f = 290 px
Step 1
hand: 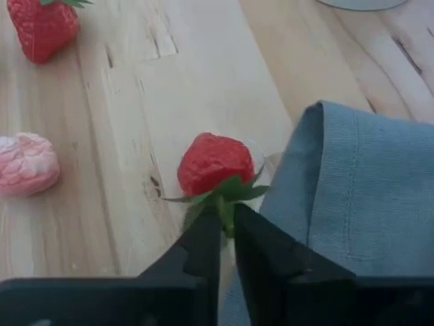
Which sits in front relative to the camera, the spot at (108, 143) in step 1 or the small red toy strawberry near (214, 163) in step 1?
the small red toy strawberry near (214, 163) in step 1
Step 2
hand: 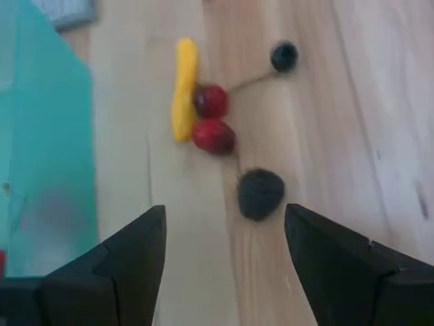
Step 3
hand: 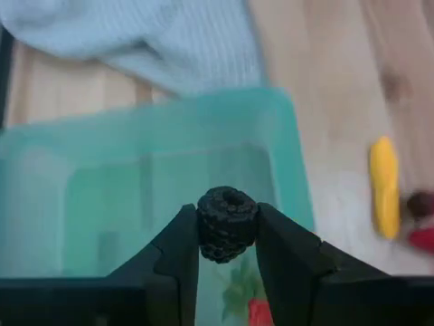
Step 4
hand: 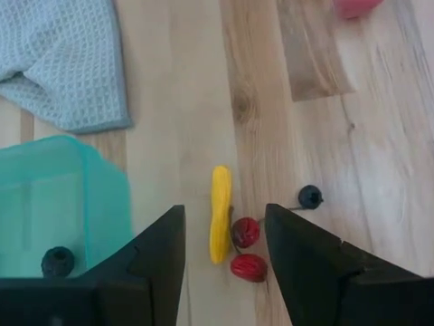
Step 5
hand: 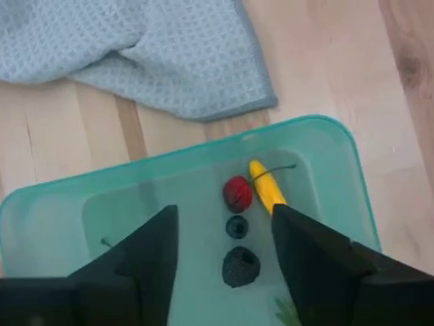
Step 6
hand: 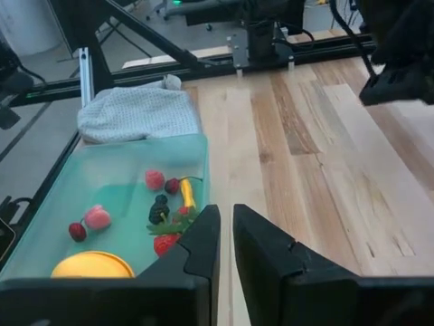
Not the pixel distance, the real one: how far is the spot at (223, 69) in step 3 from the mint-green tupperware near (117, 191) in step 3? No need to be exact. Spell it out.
thirteen centimetres
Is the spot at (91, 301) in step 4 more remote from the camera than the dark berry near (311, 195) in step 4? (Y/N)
N
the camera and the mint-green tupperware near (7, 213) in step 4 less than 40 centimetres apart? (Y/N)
Y
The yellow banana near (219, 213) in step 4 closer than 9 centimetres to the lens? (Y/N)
N
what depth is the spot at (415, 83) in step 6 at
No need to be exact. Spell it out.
thirty-three centimetres
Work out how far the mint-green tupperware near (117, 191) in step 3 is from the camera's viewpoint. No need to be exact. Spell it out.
twenty-three centimetres
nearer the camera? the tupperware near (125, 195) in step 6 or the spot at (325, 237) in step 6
the spot at (325, 237) in step 6
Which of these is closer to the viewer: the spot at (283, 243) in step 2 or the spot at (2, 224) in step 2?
the spot at (283, 243) in step 2
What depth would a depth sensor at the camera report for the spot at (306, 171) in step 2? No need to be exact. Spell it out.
sixteen centimetres
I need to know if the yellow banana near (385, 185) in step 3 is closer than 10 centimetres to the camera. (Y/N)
N
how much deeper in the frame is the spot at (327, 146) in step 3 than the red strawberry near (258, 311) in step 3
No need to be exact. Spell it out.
five centimetres
